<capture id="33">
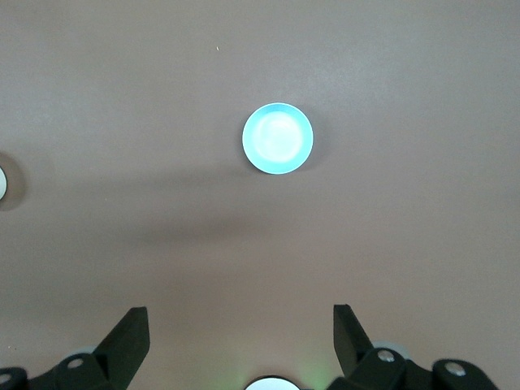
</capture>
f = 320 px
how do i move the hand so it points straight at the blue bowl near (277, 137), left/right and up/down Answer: Right by 0.042 m; up by 0.117 m
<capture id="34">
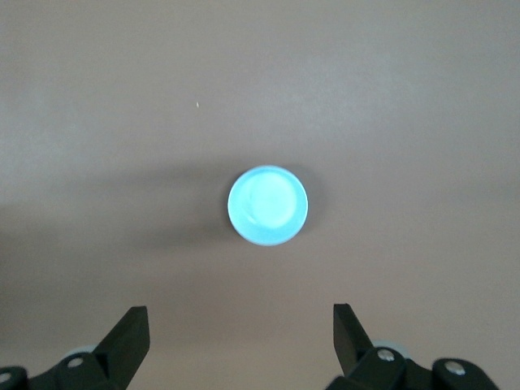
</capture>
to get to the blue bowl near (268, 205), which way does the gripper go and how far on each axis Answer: Right by 0.024 m; up by 0.006 m; forward by 0.344 m
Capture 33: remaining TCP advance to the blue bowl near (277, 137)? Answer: 0.414 m
